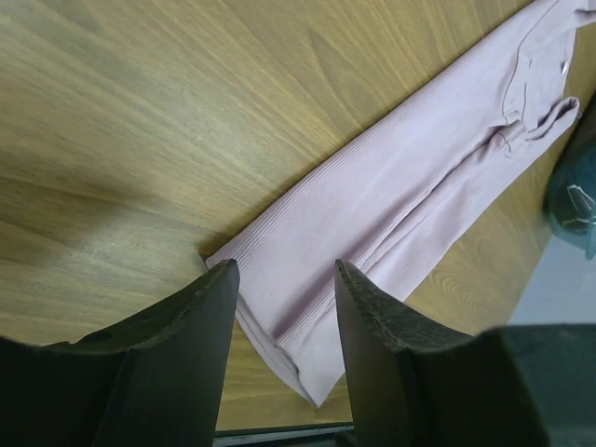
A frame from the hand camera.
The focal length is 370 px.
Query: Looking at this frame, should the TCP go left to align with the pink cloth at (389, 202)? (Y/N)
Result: N
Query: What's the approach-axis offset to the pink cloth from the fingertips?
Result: About 0.120 m along the axis.
